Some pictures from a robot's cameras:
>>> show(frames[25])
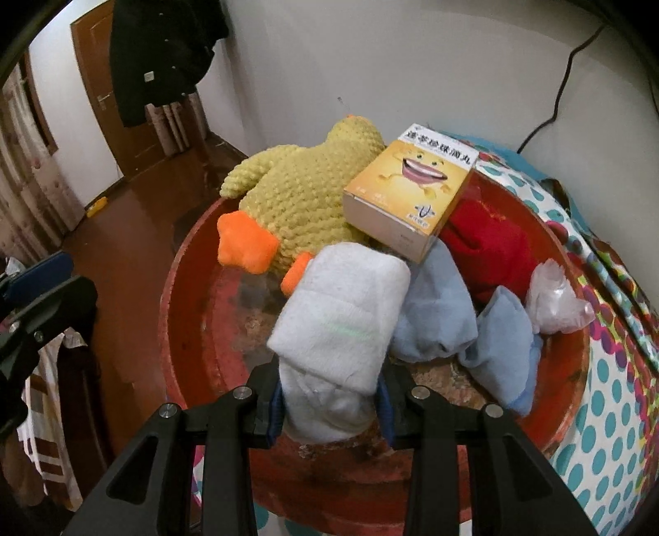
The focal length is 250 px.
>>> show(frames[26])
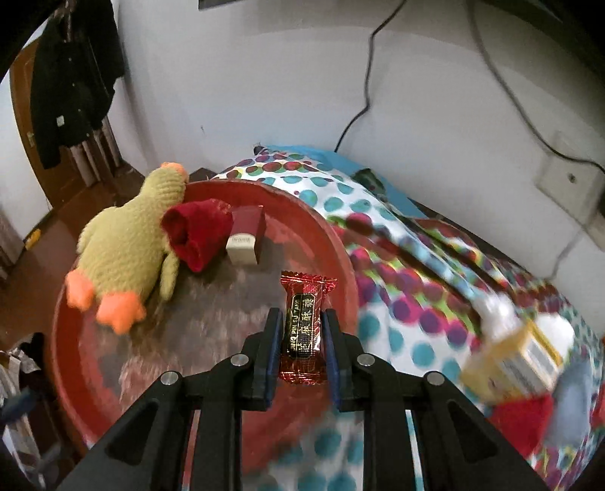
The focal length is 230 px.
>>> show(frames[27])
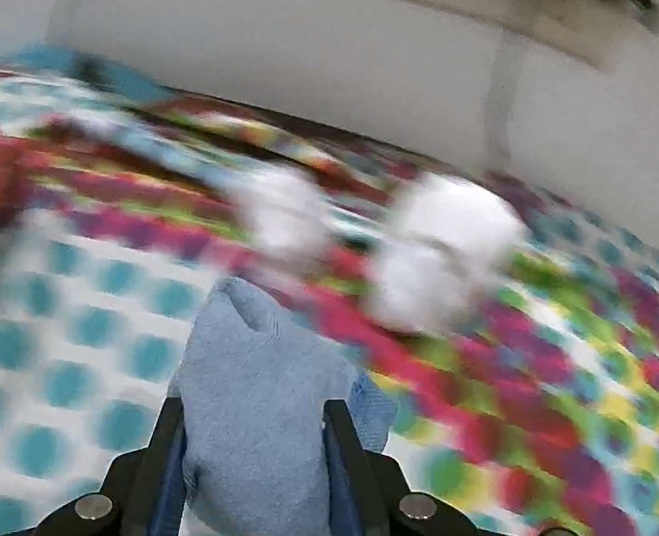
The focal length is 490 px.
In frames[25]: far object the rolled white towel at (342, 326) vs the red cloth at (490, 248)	the red cloth
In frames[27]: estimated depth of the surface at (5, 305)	0.196 m
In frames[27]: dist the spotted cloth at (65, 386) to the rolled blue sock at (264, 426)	0.132 m
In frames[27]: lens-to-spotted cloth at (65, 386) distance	0.189 m
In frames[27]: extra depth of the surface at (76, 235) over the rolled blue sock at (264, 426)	0.148 m
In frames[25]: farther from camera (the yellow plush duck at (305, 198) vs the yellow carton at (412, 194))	the yellow plush duck
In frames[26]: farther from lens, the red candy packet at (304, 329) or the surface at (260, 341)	the red candy packet at (304, 329)
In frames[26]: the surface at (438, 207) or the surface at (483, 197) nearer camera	the surface at (483, 197)
